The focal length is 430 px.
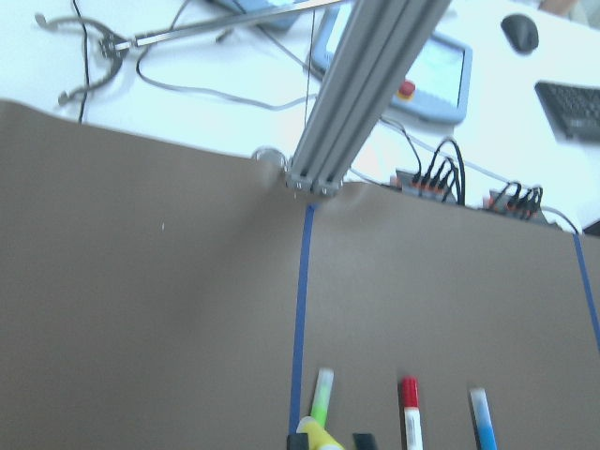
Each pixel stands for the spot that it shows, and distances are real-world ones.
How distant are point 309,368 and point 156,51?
577 millimetres

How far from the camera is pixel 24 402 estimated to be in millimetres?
370

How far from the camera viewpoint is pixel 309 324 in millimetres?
468

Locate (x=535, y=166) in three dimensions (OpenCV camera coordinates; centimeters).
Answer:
(45.8, -11.7, 84.4)

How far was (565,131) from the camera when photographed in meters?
0.89

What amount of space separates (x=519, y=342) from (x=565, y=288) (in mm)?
123

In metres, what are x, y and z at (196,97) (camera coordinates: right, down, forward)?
(-0.168, -0.209, 0.706)

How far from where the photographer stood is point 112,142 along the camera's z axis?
50.5cm

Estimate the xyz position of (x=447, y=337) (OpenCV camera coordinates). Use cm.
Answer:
(17.2, 12.8, 50.6)

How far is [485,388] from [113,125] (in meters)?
0.61

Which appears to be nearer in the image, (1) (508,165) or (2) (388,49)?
(2) (388,49)

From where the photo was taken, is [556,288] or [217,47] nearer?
[556,288]

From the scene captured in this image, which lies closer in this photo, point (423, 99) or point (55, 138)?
point (55, 138)

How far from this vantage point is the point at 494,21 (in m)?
1.03

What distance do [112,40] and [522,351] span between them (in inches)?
28.91

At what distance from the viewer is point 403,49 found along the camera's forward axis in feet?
1.16

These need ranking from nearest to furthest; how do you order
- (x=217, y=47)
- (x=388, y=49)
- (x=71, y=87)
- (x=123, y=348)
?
(x=388, y=49) < (x=123, y=348) < (x=71, y=87) < (x=217, y=47)

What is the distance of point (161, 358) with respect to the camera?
16.33 inches

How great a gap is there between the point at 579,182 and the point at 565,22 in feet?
1.74

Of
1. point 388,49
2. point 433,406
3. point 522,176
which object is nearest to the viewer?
point 388,49

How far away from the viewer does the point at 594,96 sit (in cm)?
97.0

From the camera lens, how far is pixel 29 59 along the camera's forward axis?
2.146 ft

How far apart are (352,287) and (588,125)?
0.73 meters
